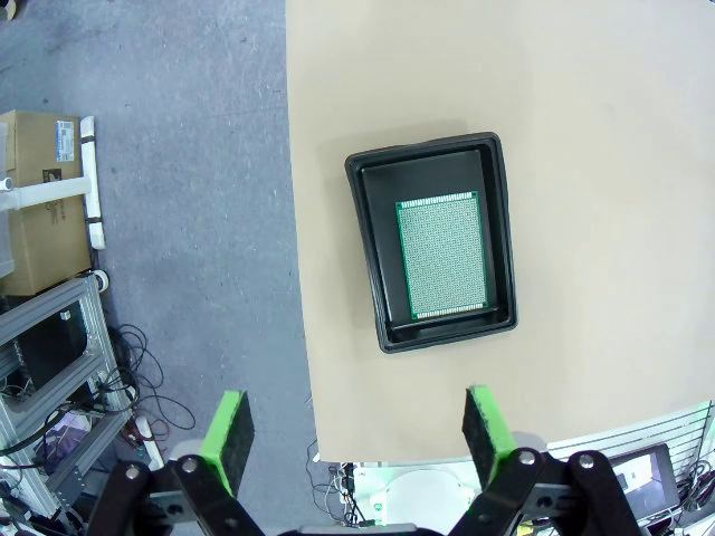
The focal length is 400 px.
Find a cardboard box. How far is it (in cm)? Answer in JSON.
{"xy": [47, 248], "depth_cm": 105.6}
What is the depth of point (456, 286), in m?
0.394
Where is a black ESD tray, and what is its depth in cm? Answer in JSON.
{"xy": [369, 247], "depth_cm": 35.1}
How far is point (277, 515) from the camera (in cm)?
167.9
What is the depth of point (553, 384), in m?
0.428
